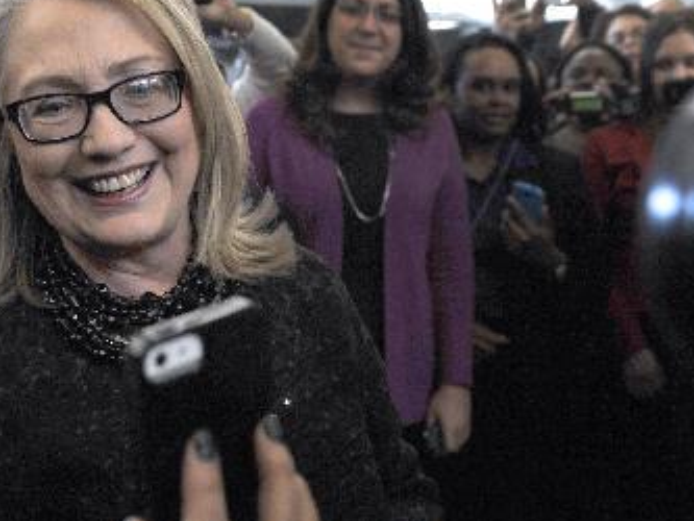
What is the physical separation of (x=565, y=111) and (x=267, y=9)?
13.4 ft

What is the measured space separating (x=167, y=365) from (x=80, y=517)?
2.09 feet

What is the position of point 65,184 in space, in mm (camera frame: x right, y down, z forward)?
(-269, -73, 1662)

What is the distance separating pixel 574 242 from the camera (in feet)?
12.8

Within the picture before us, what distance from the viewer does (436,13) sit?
1055cm

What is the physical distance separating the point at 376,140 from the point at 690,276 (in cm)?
283

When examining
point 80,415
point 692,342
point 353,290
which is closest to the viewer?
point 692,342

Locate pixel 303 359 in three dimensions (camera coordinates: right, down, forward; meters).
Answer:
(-0.04, 0.10, 1.76)

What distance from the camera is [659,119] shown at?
3.62 metres

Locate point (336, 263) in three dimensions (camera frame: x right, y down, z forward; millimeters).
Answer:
(-20, 6, 3221)

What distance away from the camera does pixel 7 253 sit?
1.73 m

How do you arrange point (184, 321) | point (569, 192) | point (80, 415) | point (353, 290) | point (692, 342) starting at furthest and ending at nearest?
1. point (569, 192)
2. point (353, 290)
3. point (80, 415)
4. point (184, 321)
5. point (692, 342)

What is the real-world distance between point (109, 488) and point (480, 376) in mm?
2279

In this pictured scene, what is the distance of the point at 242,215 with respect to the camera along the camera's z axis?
1.84m

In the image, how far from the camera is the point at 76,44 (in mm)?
1629

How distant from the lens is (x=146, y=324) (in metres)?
1.65

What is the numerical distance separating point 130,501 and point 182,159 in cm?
36

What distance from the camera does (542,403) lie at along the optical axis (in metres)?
3.82

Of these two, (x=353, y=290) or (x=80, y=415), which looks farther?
(x=353, y=290)

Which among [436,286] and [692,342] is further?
[436,286]

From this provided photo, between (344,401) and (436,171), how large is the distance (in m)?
1.65

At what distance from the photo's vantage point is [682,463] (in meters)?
3.31
